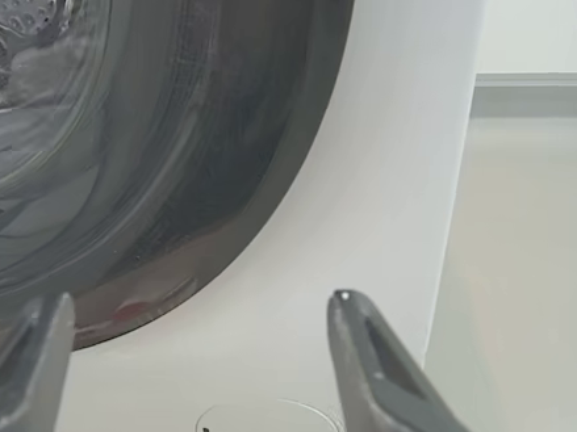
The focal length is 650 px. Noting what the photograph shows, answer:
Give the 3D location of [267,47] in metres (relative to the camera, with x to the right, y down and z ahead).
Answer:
(-0.009, -0.069, 0.276)

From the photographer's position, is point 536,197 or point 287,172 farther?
point 536,197

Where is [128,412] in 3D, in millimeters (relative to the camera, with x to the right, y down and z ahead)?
(-127, 156, 490)

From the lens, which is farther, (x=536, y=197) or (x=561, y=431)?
(x=536, y=197)

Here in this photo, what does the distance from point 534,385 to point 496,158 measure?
45.4cm

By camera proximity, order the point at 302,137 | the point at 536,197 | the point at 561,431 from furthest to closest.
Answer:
the point at 536,197 > the point at 561,431 > the point at 302,137

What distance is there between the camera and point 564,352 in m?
0.707

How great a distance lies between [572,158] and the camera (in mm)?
1023

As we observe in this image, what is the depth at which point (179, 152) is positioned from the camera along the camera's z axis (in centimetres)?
31.1

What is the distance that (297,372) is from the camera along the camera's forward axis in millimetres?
457

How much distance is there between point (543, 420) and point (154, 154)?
50.4 cm

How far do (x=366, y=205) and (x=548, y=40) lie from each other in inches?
29.22

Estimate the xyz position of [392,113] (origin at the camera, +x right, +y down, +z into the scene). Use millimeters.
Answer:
(51, -51, 340)

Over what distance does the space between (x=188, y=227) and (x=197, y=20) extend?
3.96 inches

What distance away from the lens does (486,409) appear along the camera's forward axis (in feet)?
2.122

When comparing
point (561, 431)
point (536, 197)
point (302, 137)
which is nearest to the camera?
point (302, 137)

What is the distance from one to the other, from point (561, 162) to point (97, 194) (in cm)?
85.0

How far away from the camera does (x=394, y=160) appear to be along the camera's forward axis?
35.5cm

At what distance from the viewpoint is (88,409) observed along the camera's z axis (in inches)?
19.17

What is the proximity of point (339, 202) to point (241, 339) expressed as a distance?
0.128 meters

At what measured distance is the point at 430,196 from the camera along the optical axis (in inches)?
14.54

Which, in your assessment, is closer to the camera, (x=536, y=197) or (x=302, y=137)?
(x=302, y=137)

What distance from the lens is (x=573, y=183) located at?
969mm
